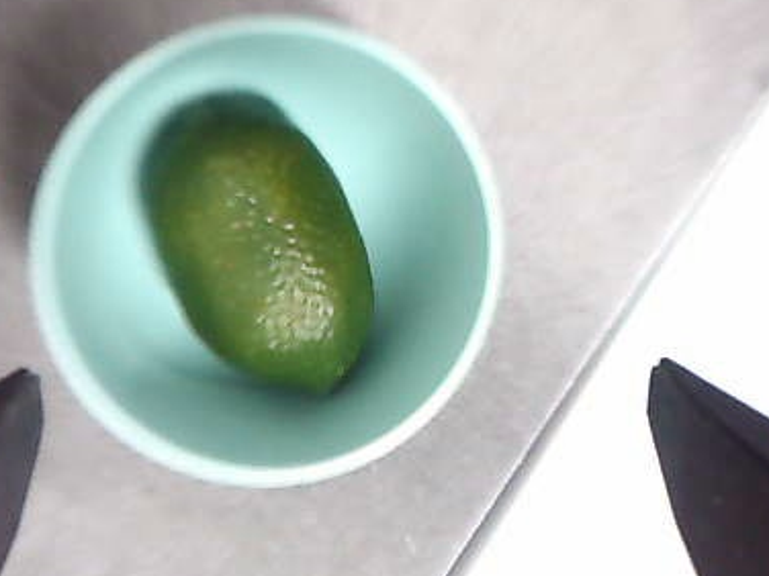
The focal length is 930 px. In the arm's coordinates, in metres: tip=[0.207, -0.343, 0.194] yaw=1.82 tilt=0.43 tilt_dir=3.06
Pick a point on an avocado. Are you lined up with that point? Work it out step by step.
Avocado: pixel (260, 256)
Spot straight below the gripper: (286, 300)
Gap right in the picture ≈ -0.007 m
Gap up in the picture ≈ 0.012 m
Picture right, in the arm's axes = (cos(yaw), sin(yaw)) = (cos(1.82), sin(1.82)) = (-0.247, 0.969)
Picture up, in the arm's axes = (-sin(yaw), cos(yaw)) = (-0.969, -0.247)
Move = gap right × picture right + gap up × picture up = -0.007 × (-0.247, 0.969) + 0.012 × (-0.969, -0.247) = (-0.010, -0.010) m
Goal = tip + move = (0.207, -0.343) + (-0.010, -0.010) = (0.197, -0.353) m
Distance to move = √((-0.010)² + (-0.010)²) = 0.014 m
Lined up (within 0.02 m)? 0.014 < 0.02, so yes
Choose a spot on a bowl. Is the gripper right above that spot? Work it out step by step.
Bowl: pixel (405, 154)
Spot straight below the gripper: (286, 300)
Gap right in the picture ≈ 0.035 m
Gap up in the picture ≈ 0.041 m
Picture right, in the arm's axes = (cos(yaw), sin(yaw)) = (cos(1.82), sin(1.82)) = (-0.247, 0.969)
Picture up, in the arm's axes = (-sin(yaw), cos(yaw)) = (-0.969, -0.247)
Move = gap right × picture right + gap up × picture up = 0.035 × (-0.247, 0.969) + 0.041 × (-0.969, -0.247) = (-0.048, 0.024) m
Goal = tip + move = (0.207, -0.343) + (-0.048, 0.024) = (0.159, -0.319) m
Distance to move = √((-0.048)² + 0.024²) = 0.054 m
Lined up (within 0.02 m)? 0.054 ≥ 0.02, so no
